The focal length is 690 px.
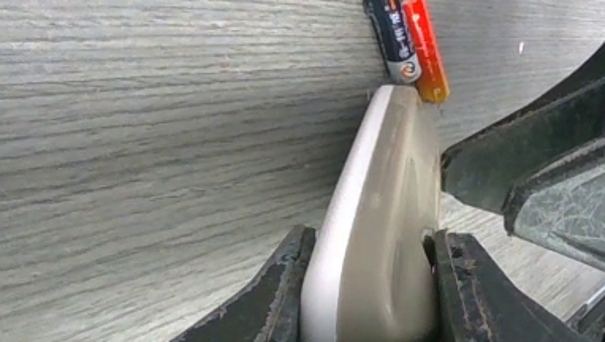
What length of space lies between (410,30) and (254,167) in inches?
2.70

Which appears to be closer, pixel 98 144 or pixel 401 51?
pixel 98 144

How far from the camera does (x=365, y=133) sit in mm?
160

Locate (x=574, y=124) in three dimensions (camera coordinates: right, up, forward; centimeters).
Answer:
(8.8, 1.5, 21.2)

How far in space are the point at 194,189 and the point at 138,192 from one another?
1.6cm

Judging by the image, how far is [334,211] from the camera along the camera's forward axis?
125 mm

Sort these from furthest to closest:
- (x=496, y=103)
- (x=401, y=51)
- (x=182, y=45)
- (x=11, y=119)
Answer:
(x=496, y=103), (x=401, y=51), (x=182, y=45), (x=11, y=119)

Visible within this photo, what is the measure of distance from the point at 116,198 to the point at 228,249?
4.0 cm

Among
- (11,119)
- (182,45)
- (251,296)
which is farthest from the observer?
(182,45)

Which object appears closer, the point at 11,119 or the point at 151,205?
the point at 11,119

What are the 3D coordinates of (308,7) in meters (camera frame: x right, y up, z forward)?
(0.002, 0.044, 0.184)

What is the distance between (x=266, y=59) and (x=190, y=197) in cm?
4.0

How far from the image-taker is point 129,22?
0.477 ft

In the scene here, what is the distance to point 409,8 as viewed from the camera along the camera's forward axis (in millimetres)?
206

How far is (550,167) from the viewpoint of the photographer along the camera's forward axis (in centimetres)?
17.1

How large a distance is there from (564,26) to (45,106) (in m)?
0.271

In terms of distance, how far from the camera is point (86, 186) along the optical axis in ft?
0.484

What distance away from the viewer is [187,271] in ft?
0.574

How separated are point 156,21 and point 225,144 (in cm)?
3.7

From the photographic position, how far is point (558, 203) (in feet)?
0.553

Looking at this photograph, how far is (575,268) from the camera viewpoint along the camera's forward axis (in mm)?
449

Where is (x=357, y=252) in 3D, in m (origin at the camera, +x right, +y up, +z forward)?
(0.009, -0.013, 0.109)

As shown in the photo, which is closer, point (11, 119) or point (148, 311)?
point (11, 119)
